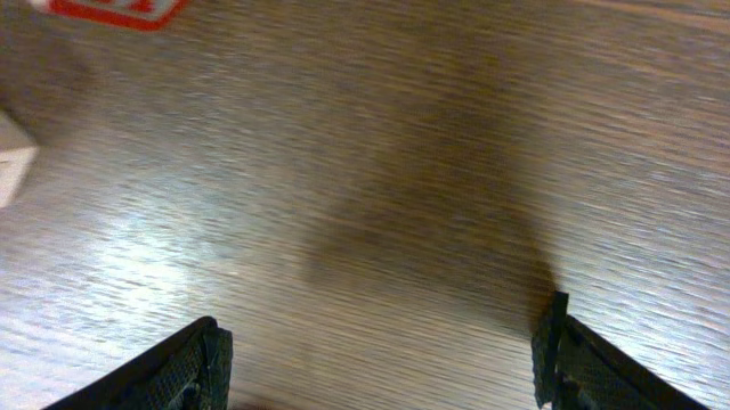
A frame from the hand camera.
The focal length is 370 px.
is the surface at (391, 85) closer than 40 millimetres to the camera
[a] Yes
[b] No
b
is the surface at (519, 190) closer than 50 millimetres to the camera
[a] No
[b] Yes
a
is the surface at (251, 392) closer than 200 millimetres to the camera
[a] No
[b] Yes
b
is the surface at (674, 146) closer than 200 millimetres to the camera
[a] No
[b] Yes
b
is the surface at (485, 215) closer than 40 millimetres to the camera
[a] No
[b] Yes
a
is the surface at (159, 43) closer than 40 millimetres to the camera
[a] Yes
[b] No
b
Camera distance of the surface at (235, 317)?
[a] 118 millimetres
[b] 201 millimetres
a
Using depth, how far is the surface at (519, 190) from the surface at (235, 317)?
[a] 174 millimetres
[b] 49 millimetres
[c] 92 millimetres
c
